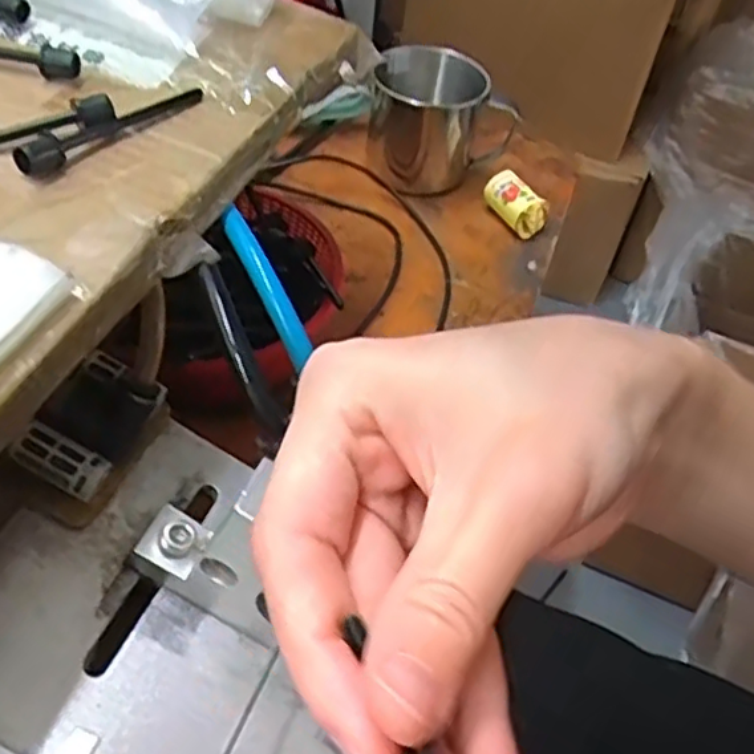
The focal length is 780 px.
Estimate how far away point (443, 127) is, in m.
0.473
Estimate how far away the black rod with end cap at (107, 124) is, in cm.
25.1
